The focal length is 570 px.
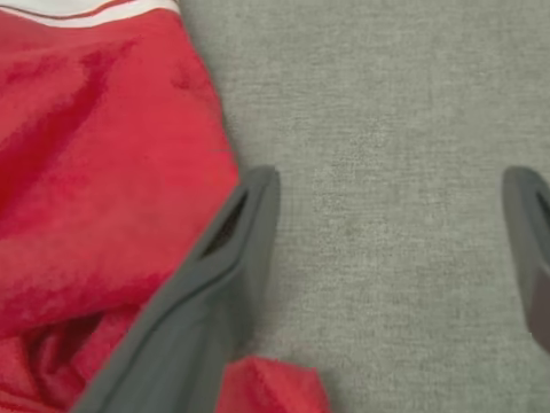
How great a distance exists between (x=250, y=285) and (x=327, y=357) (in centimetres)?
11.6

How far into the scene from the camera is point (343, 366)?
0.637 ft

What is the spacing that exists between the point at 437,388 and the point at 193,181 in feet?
0.379

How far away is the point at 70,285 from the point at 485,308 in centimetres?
13.4

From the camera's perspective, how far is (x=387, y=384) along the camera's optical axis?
7.38 inches

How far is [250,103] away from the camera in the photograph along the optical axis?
25.0 centimetres

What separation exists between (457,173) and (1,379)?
0.543 ft

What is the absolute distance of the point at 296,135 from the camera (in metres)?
0.235

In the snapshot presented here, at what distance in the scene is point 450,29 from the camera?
0.236 metres

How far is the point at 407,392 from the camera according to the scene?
18.4cm

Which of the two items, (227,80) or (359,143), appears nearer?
(359,143)

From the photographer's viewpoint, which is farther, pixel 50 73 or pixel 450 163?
pixel 50 73

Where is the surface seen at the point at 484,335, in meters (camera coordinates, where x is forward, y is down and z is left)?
(0.183, 0.044, -0.070)

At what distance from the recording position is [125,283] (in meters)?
0.194

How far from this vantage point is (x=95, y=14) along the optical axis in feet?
0.950

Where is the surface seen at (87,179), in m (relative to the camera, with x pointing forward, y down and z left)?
(0.246, -0.012, 0.075)

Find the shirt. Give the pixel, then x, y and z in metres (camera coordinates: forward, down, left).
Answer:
(64,129), at (0.256, -0.034, 0.088)

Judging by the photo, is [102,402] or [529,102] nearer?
[102,402]
